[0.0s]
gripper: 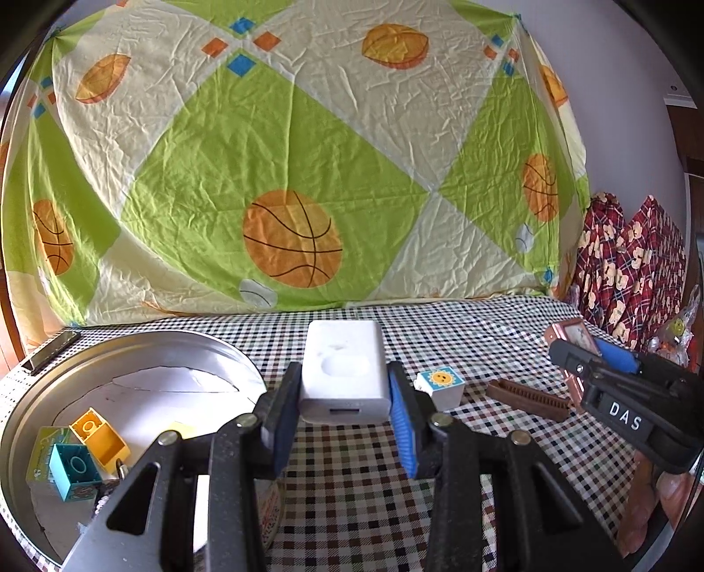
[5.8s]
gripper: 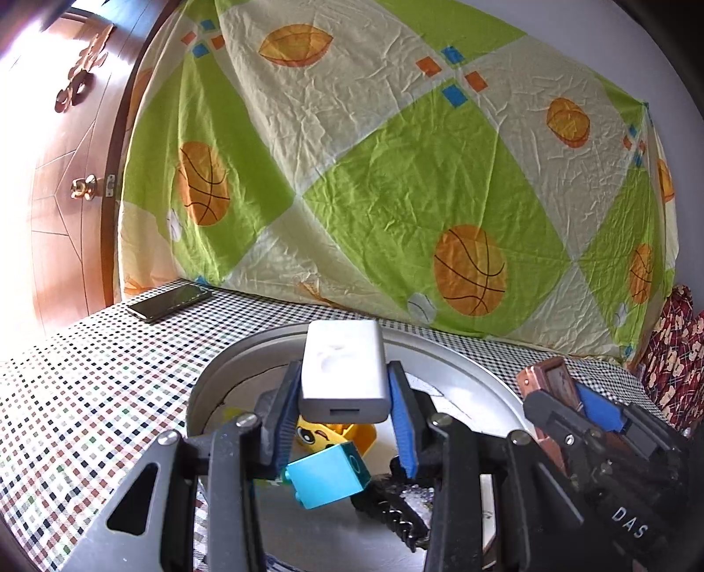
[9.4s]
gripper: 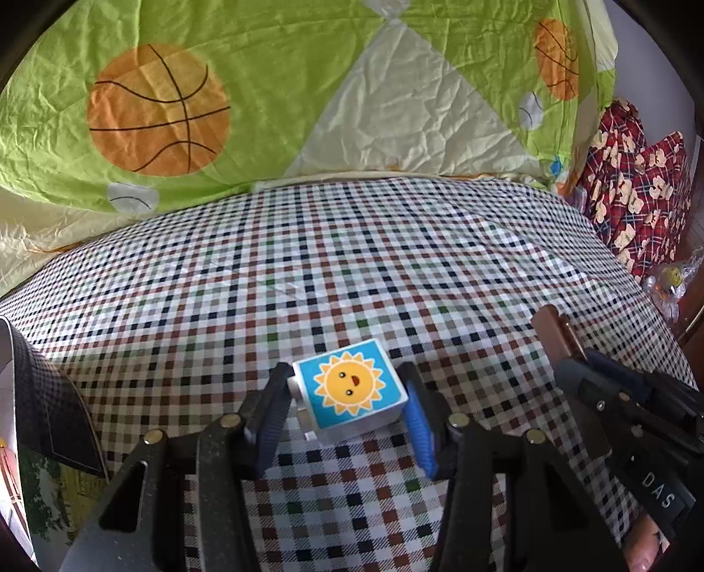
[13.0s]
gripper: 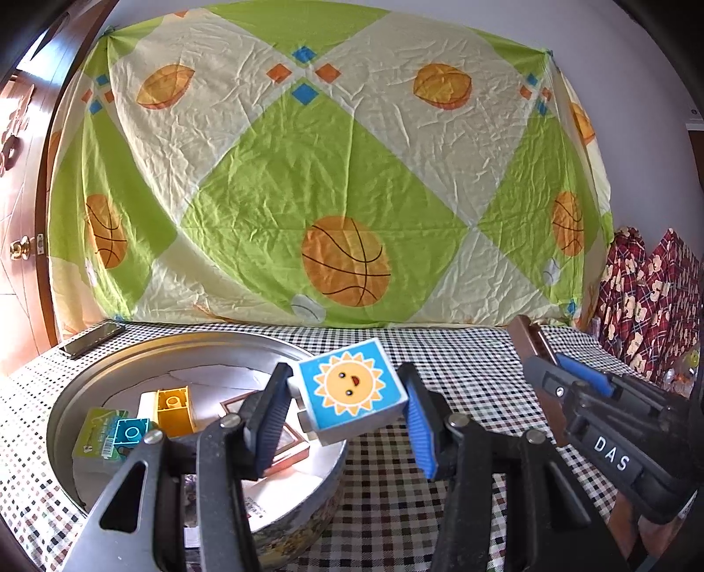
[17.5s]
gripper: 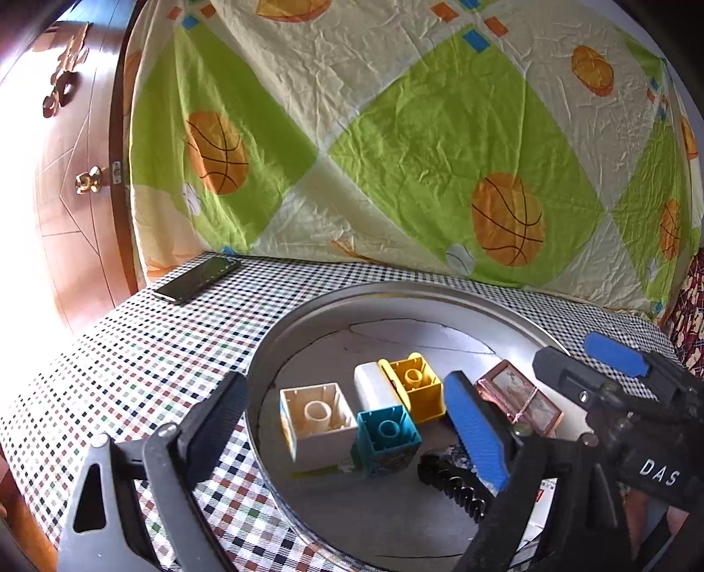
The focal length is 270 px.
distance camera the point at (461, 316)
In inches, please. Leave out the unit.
10.9
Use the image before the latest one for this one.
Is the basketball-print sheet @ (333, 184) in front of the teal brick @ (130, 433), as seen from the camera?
no
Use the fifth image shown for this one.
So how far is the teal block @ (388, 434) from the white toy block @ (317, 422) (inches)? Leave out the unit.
2.3
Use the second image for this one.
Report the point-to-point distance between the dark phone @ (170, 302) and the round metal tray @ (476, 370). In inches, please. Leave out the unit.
18.0
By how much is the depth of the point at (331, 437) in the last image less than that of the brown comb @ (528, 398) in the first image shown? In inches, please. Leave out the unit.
3.8
